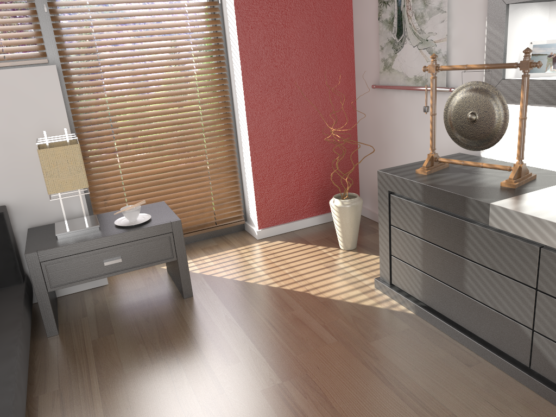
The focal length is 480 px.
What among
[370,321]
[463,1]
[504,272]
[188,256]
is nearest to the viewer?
[504,272]

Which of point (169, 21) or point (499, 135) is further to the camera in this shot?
point (169, 21)

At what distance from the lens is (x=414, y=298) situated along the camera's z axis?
7.16ft

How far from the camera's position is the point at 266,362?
1.91m

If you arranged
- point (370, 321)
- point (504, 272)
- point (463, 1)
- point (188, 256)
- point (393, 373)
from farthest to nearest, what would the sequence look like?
point (188, 256) > point (463, 1) > point (370, 321) > point (393, 373) > point (504, 272)

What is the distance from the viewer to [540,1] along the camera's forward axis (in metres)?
2.10

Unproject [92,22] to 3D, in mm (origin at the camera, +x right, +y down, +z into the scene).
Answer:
(-1038, -1038, 2687)

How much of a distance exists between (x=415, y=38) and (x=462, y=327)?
1.54 meters

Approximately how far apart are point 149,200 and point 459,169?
1.84 meters

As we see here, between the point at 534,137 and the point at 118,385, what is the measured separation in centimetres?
200

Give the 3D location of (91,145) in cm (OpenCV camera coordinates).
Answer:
(-108, -37, 280)

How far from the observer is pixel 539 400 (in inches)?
62.5

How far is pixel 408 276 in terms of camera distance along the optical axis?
2.18 metres

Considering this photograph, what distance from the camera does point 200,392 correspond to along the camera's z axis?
1778 millimetres

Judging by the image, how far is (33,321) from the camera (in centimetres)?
240

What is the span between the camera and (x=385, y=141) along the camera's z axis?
305 cm

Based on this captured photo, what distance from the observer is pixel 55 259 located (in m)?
2.17

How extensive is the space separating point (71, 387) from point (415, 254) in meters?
1.50

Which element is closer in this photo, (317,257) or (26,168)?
(26,168)

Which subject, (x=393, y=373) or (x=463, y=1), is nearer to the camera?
(x=393, y=373)

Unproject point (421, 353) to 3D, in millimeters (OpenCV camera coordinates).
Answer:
(560, 567, 1879)

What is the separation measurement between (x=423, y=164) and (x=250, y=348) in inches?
45.2

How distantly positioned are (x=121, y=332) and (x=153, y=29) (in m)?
1.73
